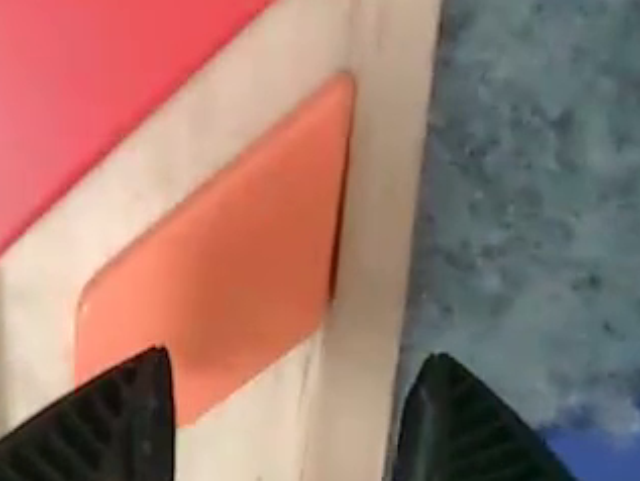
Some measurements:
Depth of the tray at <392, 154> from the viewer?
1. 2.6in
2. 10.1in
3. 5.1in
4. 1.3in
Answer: 3
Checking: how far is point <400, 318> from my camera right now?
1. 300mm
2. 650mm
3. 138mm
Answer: 3
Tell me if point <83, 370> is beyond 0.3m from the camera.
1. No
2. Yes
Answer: 1
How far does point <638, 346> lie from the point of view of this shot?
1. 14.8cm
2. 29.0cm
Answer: 1
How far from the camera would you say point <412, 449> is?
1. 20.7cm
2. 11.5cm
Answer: 2
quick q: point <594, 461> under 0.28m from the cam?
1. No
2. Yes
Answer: 2
